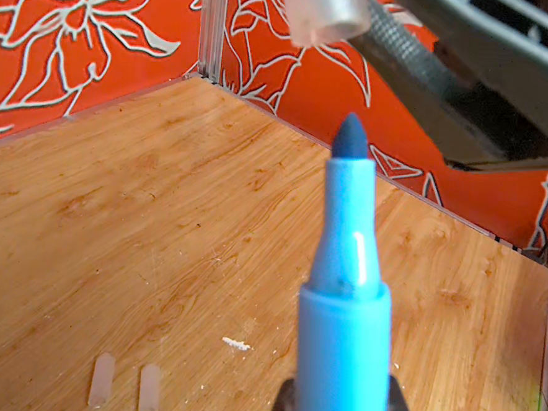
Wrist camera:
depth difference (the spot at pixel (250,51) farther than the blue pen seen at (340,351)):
77cm
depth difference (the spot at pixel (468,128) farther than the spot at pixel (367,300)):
4cm
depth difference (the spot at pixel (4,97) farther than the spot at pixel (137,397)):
22cm
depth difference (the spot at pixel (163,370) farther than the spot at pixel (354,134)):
35cm
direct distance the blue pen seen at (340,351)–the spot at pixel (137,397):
38cm
